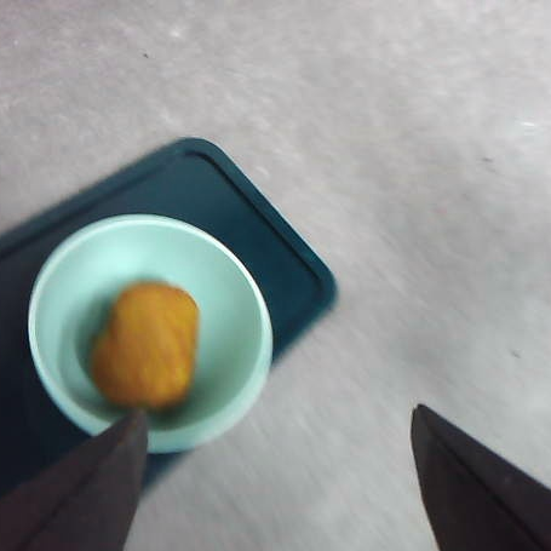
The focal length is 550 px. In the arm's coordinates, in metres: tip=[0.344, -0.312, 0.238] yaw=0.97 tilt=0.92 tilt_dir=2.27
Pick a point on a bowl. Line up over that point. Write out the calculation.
Bowl: pixel (80, 285)
Going straight down, the gripper lands at: (154, 530)
Error right in the picture ≈ -0.059 m
Error up in the picture ≈ 0.120 m
Picture right, in the arm's axes = (cos(yaw), sin(yaw)) = (cos(0.97), sin(0.97)) = (0.565, 0.825)
Picture up, in the arm's axes = (-sin(yaw), cos(yaw)) = (-0.825, 0.565)
Move = error right × picture right + error up × picture up = -0.059 × (0.565, 0.825) + 0.120 × (-0.825, 0.565) = (-0.132, 0.019) m
Target = tip + move = (0.344, -0.312) + (-0.132, 0.019) = (0.212, -0.293) m
Length of the move = √((-0.132)² + 0.019²) = 0.133 m
Already lined up (within 0.02 m)? 0.133 ≥ 0.02, so no
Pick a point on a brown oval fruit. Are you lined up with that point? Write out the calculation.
Brown oval fruit: pixel (145, 345)
Going straight down, the gripper lands at: (154, 530)
Error right in the picture ≈ -0.020 m
Error up in the picture ≈ 0.083 m
Picture right, in the arm's axes = (cos(yaw), sin(yaw)) = (cos(0.97), sin(0.97)) = (0.565, 0.825)
Picture up, in the arm's axes = (-sin(yaw), cos(yaw)) = (-0.825, 0.565)
Move = error right × picture right + error up × picture up = -0.020 × (0.565, 0.825) + 0.083 × (-0.825, 0.565) = (-0.080, 0.030) m
Target = tip + move = (0.344, -0.312) + (-0.080, 0.030) = (0.264, -0.282) m
Length of the move = √((-0.080)² + 0.030²) = 0.085 m
Lined up (within 0.02 m)? 0.085 ≥ 0.02, so no
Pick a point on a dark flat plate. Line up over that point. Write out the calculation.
Dark flat plate: pixel (250, 231)
Going straight down, the gripper lands at: (154, 530)
Error right in the picture ≈ 0.044 m
Error up in the picture ≈ 0.197 m
Picture right, in the arm's axes = (cos(yaw), sin(yaw)) = (cos(0.97), sin(0.97)) = (0.565, 0.825)
Picture up, in the arm's axes = (-sin(yaw), cos(yaw)) = (-0.825, 0.565)
Move = error right × picture right + error up × picture up = 0.044 × (0.565, 0.825) + 0.197 × (-0.825, 0.565) = (-0.138, 0.148) m
Target = tip + move = (0.344, -0.312) + (-0.138, 0.148) = (0.206, -0.164) m
Length of the move = √((-0.138)² + 0.148²) = 0.202 m
Already lined up (within 0.02 m)? 0.202 ≥ 0.02, so no
